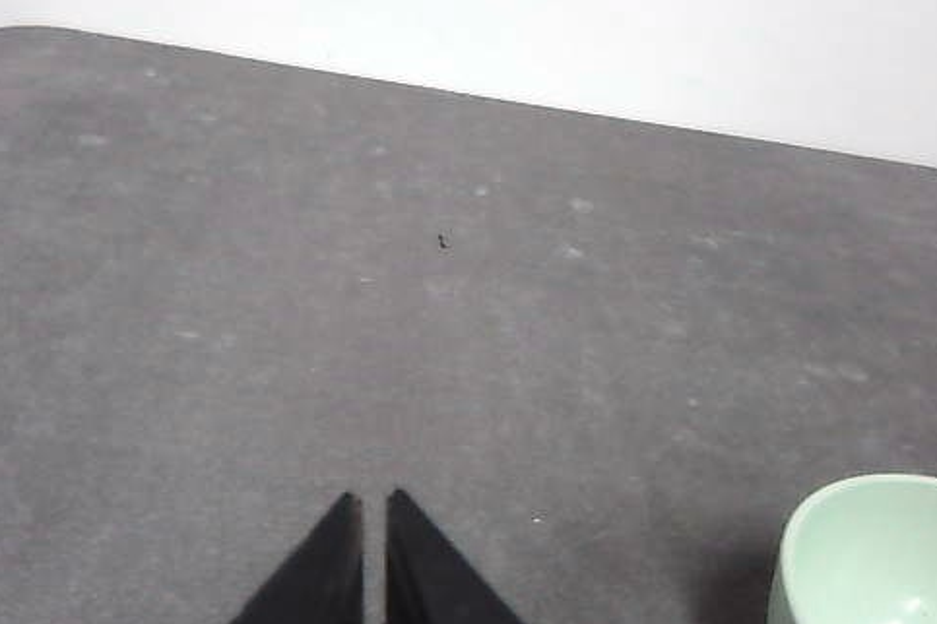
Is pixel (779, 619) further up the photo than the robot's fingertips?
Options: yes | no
no
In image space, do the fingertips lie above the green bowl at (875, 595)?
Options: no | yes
yes
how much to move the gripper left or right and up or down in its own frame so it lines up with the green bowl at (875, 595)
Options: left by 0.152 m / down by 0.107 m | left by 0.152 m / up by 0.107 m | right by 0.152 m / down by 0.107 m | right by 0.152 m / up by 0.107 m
right by 0.152 m / down by 0.107 m
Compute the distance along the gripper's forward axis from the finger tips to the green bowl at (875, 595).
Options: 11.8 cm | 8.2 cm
11.8 cm
